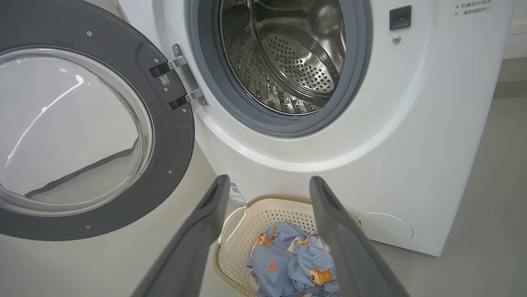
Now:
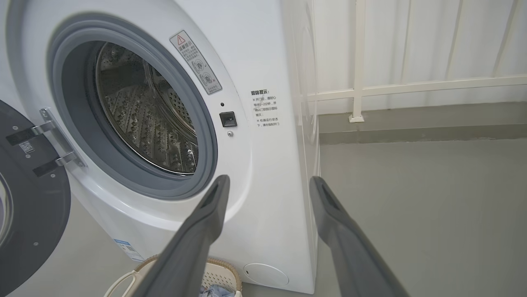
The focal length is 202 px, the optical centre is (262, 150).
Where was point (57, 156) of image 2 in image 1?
[186, 93]
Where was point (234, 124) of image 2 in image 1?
[408, 24]
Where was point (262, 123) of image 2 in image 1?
[463, 9]
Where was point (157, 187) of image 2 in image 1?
[273, 126]
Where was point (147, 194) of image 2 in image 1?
[264, 132]
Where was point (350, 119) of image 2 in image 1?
hidden
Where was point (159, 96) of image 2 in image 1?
[258, 43]
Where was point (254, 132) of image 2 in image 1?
[441, 27]
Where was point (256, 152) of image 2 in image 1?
[437, 59]
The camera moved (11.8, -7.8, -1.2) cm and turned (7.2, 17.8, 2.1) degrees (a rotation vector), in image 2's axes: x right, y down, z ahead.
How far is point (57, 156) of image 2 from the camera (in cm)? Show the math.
Same point in image 1: (186, 93)
Lens distortion: too large to triangulate
Estimated depth ≈ 40.0 cm
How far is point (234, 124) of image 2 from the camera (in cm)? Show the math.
Same point in image 1: (408, 24)
Lens distortion: too large to triangulate
Estimated depth ≈ 28.0 cm
